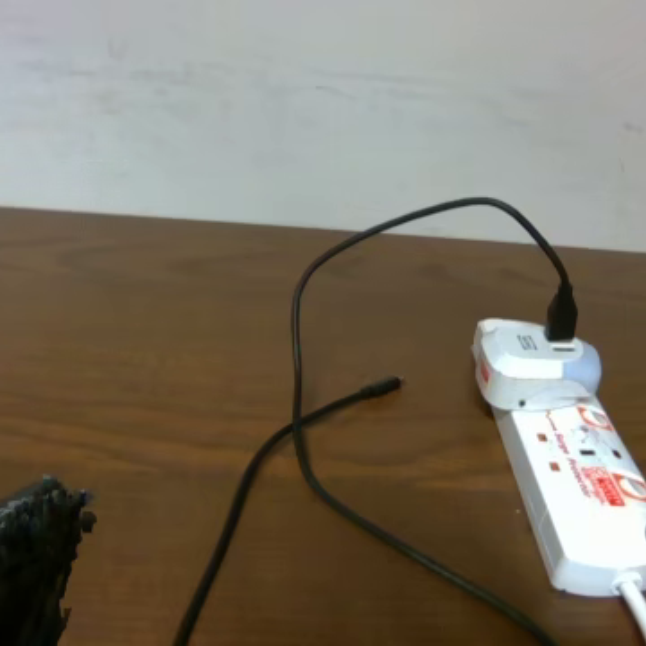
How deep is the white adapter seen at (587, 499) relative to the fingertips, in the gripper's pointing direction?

154 mm

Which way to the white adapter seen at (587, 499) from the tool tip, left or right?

right

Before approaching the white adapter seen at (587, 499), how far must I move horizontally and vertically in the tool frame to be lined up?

right by 115 mm and down by 129 mm

